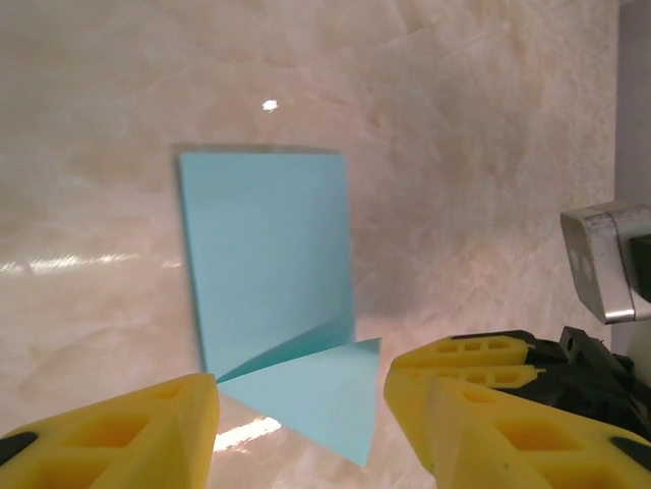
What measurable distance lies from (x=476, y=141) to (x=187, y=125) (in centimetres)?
24.5

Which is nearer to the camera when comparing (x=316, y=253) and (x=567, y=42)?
(x=316, y=253)

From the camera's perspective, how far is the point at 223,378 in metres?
0.187

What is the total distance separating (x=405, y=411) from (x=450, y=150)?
0.693 feet

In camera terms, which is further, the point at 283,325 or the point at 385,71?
the point at 385,71

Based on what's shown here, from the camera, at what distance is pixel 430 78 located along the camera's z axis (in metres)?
0.284

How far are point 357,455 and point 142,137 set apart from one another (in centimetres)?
21.6

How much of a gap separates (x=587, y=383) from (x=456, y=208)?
0.190 meters

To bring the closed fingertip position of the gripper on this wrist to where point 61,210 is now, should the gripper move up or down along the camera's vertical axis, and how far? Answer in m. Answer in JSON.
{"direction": "up", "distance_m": 0.048}

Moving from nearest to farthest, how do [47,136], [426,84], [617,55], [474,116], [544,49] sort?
[47,136]
[426,84]
[474,116]
[544,49]
[617,55]

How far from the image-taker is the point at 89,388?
0.151 metres

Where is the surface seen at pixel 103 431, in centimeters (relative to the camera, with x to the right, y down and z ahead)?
(-3.9, 3.3, 7.1)

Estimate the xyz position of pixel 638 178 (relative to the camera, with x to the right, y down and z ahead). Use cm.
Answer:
(49.7, -10.8, 61.7)

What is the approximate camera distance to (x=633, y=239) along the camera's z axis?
129 millimetres

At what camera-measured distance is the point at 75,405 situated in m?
0.149

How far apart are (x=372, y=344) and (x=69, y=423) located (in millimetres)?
203

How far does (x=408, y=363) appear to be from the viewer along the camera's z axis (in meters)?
0.180

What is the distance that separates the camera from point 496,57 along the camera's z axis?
347 mm

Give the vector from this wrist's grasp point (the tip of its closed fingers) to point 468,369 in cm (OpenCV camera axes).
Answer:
(6.0, 1.5, 6.8)

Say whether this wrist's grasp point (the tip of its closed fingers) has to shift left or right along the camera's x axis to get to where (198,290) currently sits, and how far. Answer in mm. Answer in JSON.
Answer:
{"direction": "left", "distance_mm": 54}

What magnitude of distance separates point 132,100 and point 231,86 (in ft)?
0.151

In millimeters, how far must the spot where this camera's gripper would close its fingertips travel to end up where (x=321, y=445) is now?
156

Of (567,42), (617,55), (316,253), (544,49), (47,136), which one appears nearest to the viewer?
(47,136)

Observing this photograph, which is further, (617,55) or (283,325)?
(617,55)

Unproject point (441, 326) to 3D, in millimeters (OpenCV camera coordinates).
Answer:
(93, 59, 303)

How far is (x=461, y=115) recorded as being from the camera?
0.312 m

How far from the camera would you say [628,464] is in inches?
2.23
